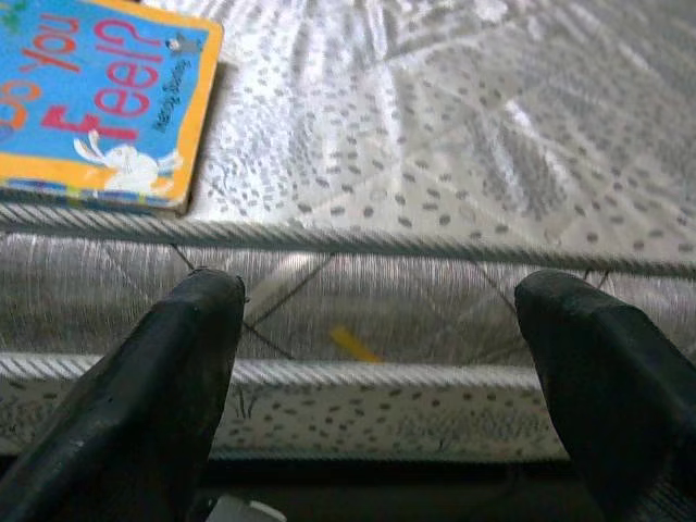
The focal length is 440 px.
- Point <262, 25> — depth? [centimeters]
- 37.3 centimetres
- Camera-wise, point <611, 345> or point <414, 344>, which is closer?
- point <611, 345>
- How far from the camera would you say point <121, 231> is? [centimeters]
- 19.7 centimetres
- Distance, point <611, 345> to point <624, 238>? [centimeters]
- 20.6 centimetres
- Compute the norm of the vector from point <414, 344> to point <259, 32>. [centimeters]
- 28.7 centimetres
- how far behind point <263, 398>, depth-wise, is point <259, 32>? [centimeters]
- 12.1 centimetres
